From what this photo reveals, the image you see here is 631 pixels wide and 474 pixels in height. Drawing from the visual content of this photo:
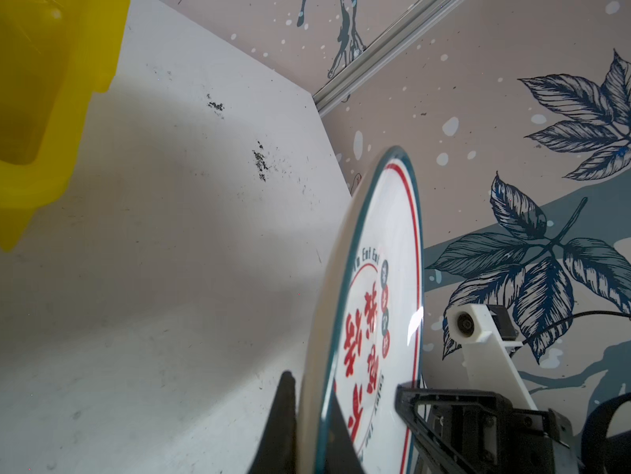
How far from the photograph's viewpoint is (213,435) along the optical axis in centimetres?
21.1

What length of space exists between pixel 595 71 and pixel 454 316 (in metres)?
0.47

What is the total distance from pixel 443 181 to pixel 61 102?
0.60 meters

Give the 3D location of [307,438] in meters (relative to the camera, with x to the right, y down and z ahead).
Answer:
(-0.002, 0.043, 0.062)

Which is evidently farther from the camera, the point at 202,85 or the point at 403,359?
the point at 202,85

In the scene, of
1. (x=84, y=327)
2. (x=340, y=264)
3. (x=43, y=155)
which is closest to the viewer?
(x=340, y=264)

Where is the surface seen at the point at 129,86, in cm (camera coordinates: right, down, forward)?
(-18.9, -14.3, 25.8)

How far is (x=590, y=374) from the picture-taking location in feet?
1.58

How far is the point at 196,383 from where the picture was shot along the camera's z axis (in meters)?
0.21

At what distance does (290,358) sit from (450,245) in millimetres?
431

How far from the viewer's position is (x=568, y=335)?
49.2cm

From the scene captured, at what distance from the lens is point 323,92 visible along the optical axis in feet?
2.21

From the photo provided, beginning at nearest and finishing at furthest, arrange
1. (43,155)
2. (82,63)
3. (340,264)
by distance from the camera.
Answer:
(340,264), (43,155), (82,63)

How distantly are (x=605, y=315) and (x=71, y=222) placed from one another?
72.0cm

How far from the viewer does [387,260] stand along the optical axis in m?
0.16

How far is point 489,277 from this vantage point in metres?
0.55

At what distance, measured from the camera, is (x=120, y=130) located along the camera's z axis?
234 mm

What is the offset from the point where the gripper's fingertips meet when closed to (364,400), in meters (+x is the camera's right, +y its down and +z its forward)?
(0.032, 0.033, 0.051)

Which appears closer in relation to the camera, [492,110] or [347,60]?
[492,110]

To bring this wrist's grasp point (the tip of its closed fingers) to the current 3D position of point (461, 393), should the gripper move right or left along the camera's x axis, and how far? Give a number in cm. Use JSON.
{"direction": "right", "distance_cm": 11.5}

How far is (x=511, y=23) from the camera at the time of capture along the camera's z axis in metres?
0.49

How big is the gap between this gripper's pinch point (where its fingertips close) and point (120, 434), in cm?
15.6

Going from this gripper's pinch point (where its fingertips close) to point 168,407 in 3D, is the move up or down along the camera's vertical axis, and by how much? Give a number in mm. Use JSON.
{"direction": "down", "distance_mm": 68}

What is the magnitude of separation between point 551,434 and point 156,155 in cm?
37.8

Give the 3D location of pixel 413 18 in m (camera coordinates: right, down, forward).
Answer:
(0.205, -0.428, 0.560)

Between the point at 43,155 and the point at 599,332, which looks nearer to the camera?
the point at 43,155

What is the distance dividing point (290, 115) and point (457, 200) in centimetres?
37.7
